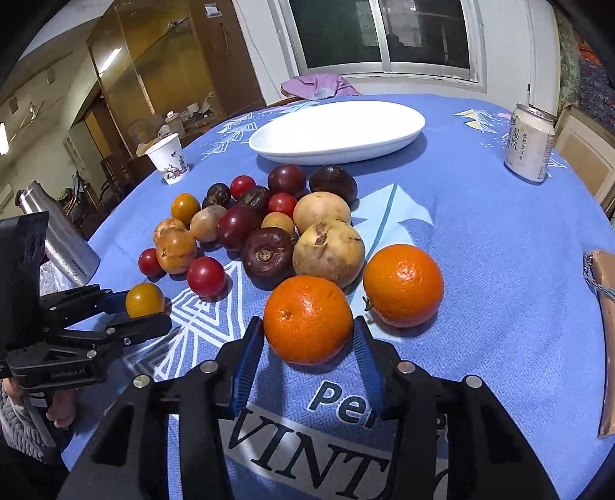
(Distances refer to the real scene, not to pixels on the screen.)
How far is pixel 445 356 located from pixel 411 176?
189mm

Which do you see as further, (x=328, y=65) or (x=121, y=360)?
(x=328, y=65)

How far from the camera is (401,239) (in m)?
0.171

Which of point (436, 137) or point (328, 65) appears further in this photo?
point (328, 65)

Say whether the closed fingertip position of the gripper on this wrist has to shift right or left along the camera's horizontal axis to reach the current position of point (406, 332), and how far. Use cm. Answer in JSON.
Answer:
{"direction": "right", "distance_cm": 5.6}

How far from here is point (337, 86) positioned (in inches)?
34.74

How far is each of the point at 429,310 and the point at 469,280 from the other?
6.0 cm

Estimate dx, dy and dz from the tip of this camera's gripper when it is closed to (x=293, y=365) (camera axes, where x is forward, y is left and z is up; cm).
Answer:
(0.0, 1.0, -2.4)

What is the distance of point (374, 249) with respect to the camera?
0.173 metres

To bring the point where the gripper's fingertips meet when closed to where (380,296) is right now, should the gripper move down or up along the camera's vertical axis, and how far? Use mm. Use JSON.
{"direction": "up", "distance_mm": 20}

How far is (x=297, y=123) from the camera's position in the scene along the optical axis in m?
0.376

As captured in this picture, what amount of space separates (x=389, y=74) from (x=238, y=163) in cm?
125.8

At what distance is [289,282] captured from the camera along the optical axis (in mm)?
119

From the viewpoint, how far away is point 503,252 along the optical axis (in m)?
0.141

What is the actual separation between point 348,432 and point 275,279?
0.107 metres

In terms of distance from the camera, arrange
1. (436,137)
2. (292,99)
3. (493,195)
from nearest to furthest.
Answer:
(493,195) → (436,137) → (292,99)

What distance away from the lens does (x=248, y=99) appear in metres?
1.171

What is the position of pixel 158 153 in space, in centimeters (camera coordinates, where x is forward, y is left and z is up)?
(32.8, 26.9, 19.5)

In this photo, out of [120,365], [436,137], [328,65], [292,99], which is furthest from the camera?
[328,65]

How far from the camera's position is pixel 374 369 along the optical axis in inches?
3.07

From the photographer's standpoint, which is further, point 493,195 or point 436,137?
point 436,137

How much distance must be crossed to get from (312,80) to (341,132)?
923 millimetres

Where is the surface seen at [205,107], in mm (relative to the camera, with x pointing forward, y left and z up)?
(1274, 723, 1077)

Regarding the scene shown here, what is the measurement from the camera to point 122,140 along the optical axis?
1.402m

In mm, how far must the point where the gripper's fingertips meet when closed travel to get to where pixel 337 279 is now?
31

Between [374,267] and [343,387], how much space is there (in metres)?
0.066

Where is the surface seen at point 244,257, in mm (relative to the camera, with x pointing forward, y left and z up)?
(169, 48, 4)
